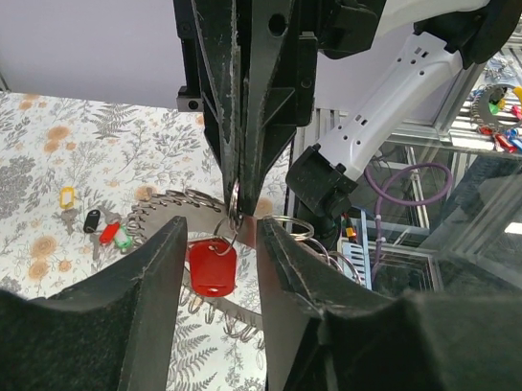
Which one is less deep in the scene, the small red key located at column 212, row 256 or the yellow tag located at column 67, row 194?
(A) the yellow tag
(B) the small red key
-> B
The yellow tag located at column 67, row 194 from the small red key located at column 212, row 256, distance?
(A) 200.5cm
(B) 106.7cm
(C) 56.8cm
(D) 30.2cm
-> C
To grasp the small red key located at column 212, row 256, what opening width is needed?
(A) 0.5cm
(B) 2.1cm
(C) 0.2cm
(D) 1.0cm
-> B
